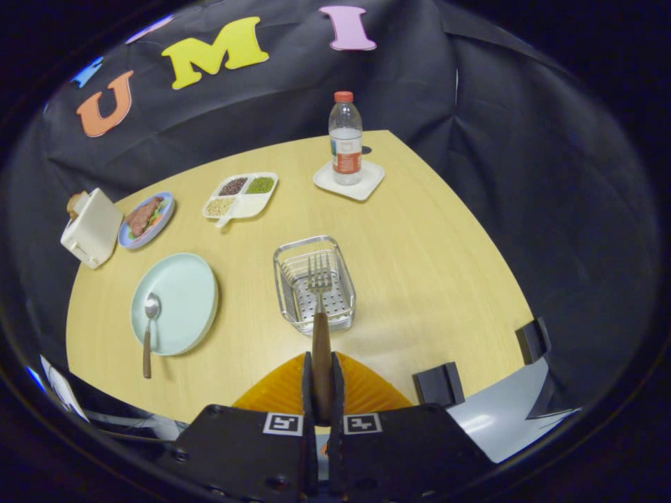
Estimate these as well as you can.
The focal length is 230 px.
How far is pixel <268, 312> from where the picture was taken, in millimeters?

298 mm.

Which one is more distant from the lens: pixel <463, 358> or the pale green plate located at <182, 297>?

The pale green plate located at <182, 297>.

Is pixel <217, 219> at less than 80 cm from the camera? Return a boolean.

True

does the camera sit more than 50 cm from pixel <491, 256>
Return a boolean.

False

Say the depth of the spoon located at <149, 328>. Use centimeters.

26.7 cm.

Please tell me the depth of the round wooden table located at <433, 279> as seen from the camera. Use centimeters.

31.2 cm.

